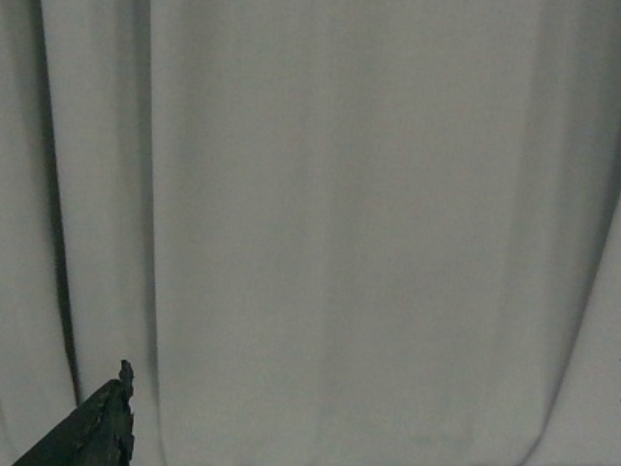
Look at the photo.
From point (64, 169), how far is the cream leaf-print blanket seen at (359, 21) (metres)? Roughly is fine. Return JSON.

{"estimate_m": null}

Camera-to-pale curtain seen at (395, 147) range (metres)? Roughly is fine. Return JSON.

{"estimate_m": 0.44}

